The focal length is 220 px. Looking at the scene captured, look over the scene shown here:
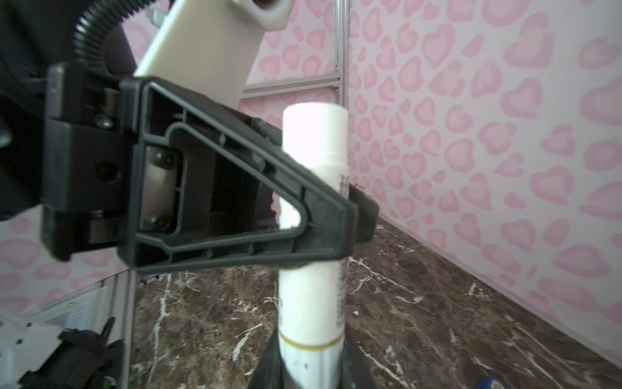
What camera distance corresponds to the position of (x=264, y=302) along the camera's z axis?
19.60 inches

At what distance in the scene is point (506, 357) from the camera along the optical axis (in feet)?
1.243

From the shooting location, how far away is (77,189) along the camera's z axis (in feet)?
0.230

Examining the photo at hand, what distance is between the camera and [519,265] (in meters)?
0.467

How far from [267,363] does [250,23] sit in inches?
5.43

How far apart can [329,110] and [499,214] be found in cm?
57.7

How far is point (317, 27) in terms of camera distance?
647 millimetres

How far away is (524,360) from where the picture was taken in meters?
0.373

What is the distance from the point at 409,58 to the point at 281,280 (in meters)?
0.639

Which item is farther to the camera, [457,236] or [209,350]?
[457,236]

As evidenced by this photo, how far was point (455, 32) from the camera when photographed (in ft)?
1.483

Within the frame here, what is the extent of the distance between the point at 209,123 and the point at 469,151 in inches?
22.83

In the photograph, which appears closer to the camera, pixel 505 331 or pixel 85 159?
pixel 85 159

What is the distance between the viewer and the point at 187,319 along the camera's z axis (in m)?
0.477

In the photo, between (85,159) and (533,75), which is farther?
(533,75)

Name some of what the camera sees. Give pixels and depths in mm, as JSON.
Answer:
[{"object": "glue stick", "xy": [313, 141], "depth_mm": 70}]

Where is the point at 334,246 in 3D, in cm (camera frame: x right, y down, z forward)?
(0.7, 1.4, 6.2)

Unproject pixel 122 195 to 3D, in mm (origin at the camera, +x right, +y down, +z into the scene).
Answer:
(-69, 0, 81)
